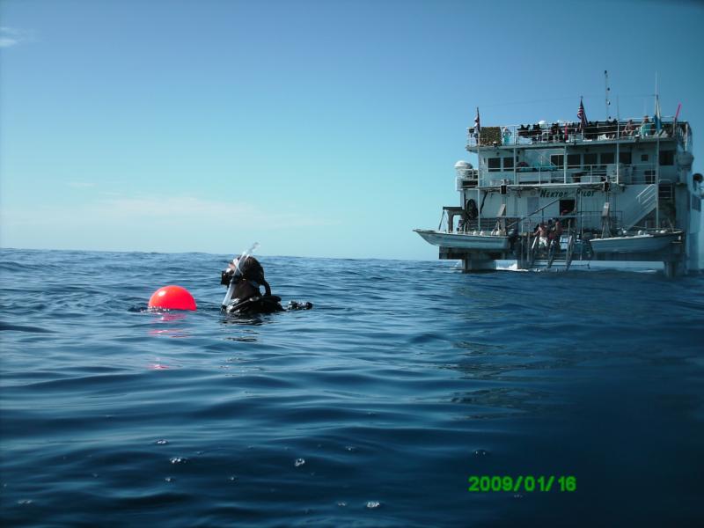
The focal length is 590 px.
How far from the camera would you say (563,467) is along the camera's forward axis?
3354 mm

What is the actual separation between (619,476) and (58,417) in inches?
151

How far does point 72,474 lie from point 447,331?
22.5 ft

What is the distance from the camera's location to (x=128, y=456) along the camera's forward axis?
349 cm

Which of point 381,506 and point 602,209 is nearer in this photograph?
point 381,506

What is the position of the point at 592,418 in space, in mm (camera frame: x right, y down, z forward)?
(1747, 1121, 4250)

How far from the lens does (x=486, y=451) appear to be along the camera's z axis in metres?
3.68

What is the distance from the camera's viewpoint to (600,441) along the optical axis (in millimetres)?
3764

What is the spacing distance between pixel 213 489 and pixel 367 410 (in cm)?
187

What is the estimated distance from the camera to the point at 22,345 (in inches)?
301

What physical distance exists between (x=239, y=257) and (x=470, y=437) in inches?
309

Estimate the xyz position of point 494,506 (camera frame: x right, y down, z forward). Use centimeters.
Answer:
(72, 122, 295)

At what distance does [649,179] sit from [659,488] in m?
34.2

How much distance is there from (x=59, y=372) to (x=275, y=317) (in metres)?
5.32

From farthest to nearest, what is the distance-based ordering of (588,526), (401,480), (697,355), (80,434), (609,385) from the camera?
(697,355)
(609,385)
(80,434)
(401,480)
(588,526)

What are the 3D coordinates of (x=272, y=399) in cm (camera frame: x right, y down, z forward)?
(-68, 116, 501)

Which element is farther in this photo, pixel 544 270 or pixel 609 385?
pixel 544 270

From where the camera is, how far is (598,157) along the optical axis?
112 ft

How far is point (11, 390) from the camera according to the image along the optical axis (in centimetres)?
514

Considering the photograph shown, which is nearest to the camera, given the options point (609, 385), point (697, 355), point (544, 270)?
point (609, 385)

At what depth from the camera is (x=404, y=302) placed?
14961 mm

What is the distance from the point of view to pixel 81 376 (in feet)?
19.1
